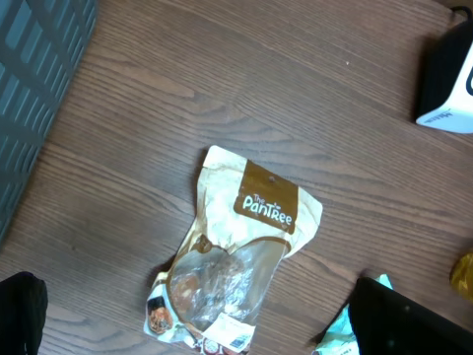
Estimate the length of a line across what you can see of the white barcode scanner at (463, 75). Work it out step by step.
Physical span: about 13.0 cm
Edges: (463, 23), (463, 132)
Span in pixels = 132 - 23 = 109 px
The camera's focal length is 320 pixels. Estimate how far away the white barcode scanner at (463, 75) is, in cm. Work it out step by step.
Distance from the camera = focal length * physical span / span in pixels = 320 * 13.0 / 109 = 38.2 cm
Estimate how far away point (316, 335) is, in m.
0.39
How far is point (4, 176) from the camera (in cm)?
26.2
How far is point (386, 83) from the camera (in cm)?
41.2
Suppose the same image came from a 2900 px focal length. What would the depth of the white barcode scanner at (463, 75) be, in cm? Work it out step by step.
Distance from the camera = focal length * physical span / span in pixels = 2900 * 13.0 / 109 = 345.9 cm
